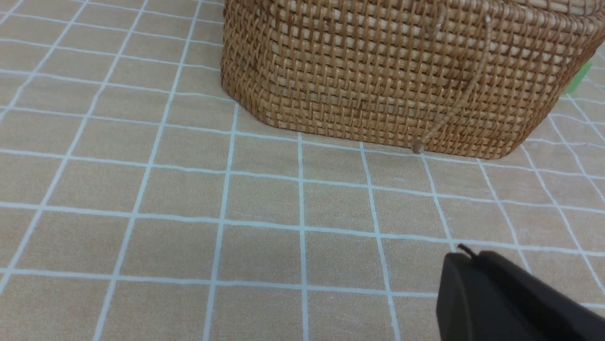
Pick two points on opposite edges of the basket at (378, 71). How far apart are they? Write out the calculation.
Actual span ~ 25.7 cm
Edge pixels: (221, 79), (572, 79)
Span in the image = 572 - 221 = 351 px
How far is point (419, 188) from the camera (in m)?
0.321
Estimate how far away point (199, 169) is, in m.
0.290
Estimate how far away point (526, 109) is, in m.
0.300
